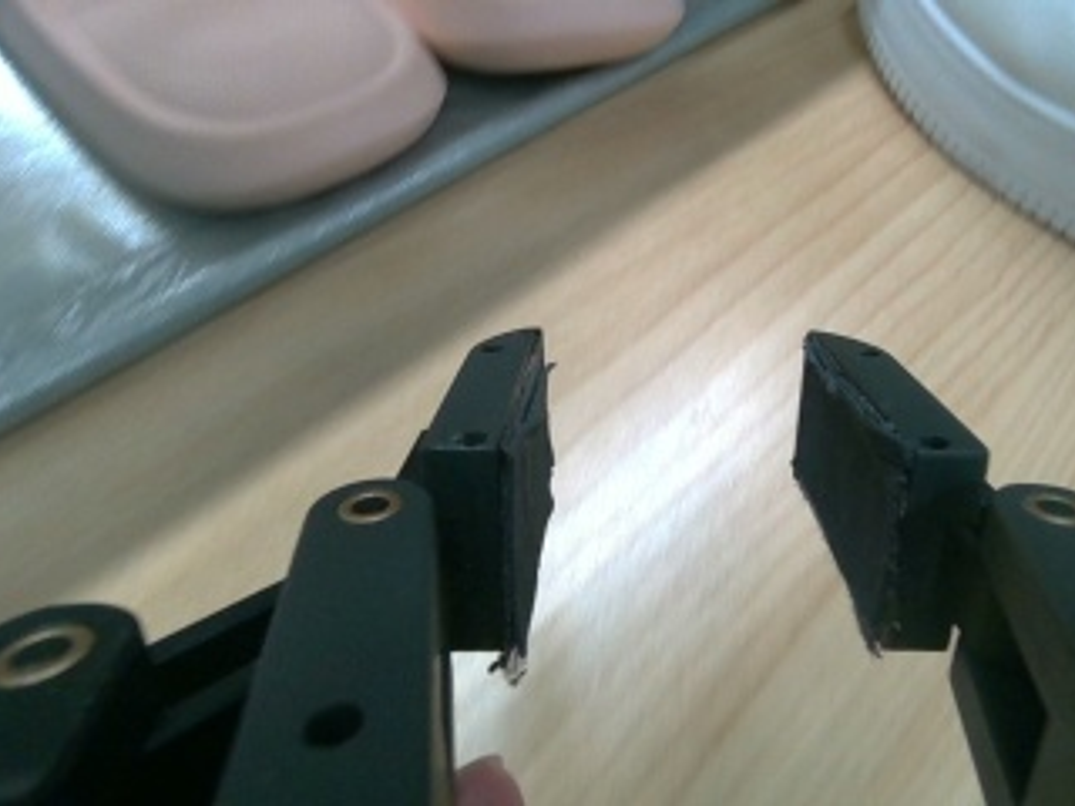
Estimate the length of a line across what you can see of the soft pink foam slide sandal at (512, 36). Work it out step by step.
True size ≈ 7.4 cm
Opposite edges: (421, 36), (666, 36)
Size in pixels = 666 − 421 = 245 px
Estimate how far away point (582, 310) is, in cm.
18.8
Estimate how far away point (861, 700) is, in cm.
14.1
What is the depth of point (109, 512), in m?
0.150
